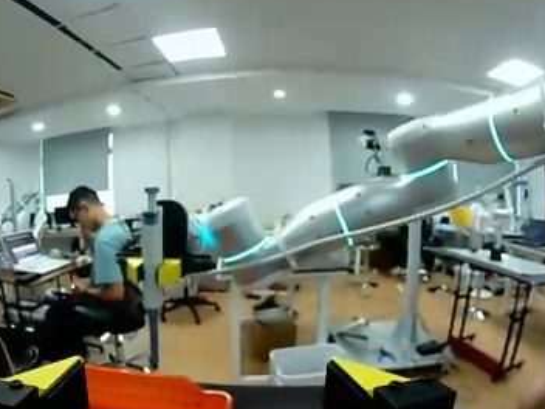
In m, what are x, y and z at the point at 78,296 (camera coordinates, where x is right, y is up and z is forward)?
(-1.070, -0.505, 1.545)

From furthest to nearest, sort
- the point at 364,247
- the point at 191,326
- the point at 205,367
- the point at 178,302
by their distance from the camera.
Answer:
the point at 364,247
the point at 178,302
the point at 191,326
the point at 205,367

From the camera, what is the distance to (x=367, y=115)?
17.499 ft

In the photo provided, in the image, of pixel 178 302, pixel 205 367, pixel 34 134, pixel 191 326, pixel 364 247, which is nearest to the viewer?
pixel 205 367

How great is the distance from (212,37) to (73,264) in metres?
2.243

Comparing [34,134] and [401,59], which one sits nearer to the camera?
[401,59]

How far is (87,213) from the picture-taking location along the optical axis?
5.085 feet

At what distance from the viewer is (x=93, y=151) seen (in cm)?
513.6

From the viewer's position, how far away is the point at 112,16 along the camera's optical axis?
2.061 metres

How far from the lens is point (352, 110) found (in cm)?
522.3

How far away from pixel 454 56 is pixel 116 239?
3609mm

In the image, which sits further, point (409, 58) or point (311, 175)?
point (311, 175)

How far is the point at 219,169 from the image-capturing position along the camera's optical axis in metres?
5.136

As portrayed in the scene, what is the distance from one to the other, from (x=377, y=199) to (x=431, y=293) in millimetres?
3680

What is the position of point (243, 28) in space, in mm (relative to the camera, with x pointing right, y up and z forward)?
(-181, 1580, 2649)

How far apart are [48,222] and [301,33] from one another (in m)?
5.297

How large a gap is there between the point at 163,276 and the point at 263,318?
1.923 metres

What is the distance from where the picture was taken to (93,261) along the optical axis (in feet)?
4.761

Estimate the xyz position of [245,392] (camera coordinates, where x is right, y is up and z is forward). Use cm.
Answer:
(-4.0, -36.4, 56.6)

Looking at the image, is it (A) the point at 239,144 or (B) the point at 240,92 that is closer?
(B) the point at 240,92

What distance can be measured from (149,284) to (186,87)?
3877 mm

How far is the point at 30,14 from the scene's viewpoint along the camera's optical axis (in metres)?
1.642

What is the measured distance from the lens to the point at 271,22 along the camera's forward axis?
2560 mm
